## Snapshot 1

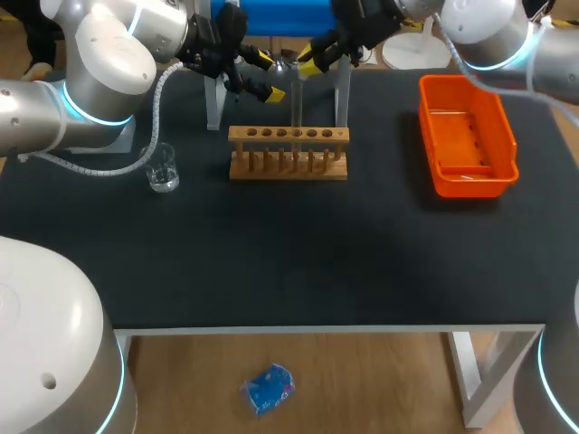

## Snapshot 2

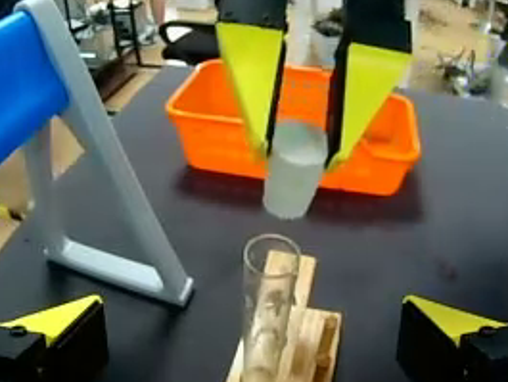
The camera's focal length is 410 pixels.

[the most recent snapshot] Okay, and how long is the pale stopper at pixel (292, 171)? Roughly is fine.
3 cm
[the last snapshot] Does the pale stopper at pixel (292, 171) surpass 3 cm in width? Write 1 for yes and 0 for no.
0
